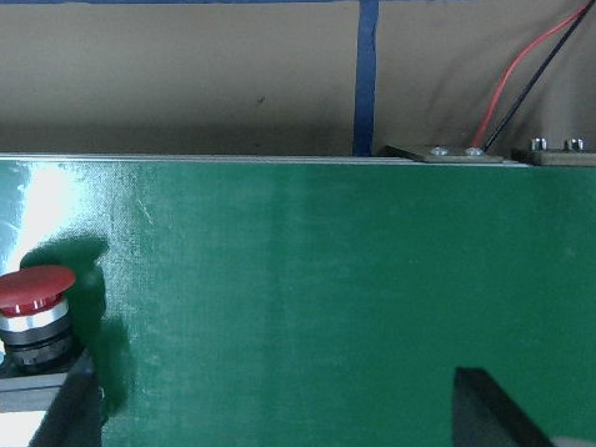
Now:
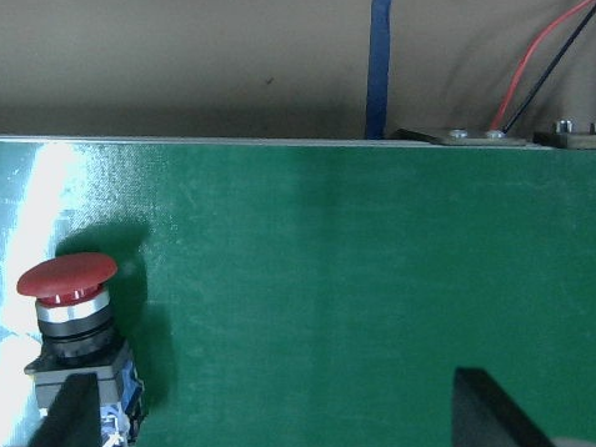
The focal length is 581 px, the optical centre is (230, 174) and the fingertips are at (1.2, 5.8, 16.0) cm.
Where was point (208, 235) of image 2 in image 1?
[163, 248]
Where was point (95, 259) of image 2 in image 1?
[54, 270]
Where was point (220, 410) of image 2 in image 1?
[176, 415]
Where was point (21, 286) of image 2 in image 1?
out of view
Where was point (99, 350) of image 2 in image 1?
[57, 357]
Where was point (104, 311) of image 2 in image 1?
[62, 320]
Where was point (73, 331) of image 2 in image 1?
[31, 340]
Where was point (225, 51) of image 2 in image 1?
[217, 72]
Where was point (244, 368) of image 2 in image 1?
[199, 375]
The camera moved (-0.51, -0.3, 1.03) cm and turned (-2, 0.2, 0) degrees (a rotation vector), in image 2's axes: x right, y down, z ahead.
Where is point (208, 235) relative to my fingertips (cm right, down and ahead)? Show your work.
In image 1: (163, 248)
Lens distortion: too large to triangulate
Depth by eye ≈ 24.5 cm
Right of the camera = (x - centre x) × depth / focal length = (208 - 230) × 24.5 / 581 = -0.9 cm
Down from the camera = (y - centre y) × depth / focal length = (235 - 174) × 24.5 / 581 = 2.6 cm
Offset = (right, down, depth) - fingertips = (-0.9, 2.6, 24.5) - (1.2, 5.8, 16.0) = (-2.1, -3.2, 8.5) cm
Between the fingers? no
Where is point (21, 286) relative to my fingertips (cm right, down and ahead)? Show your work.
In image 1: out of view, so can't triangulate
Depth by eye ≈ 23.1 cm
Right of the camera = (x - centre x) × depth / focal length = (21 - 230) × 23.1 / 581 = -8.3 cm
Down from the camera = (y - centre y) × depth / focal length = (286 - 174) × 23.1 / 581 = 4.5 cm
Offset = (right, down, depth) - fingertips = (-8.3, 4.5, 23.1) - (1.2, 5.8, 16.0) = (-9.5, -1.3, 7.1) cm
Between the fingers? no
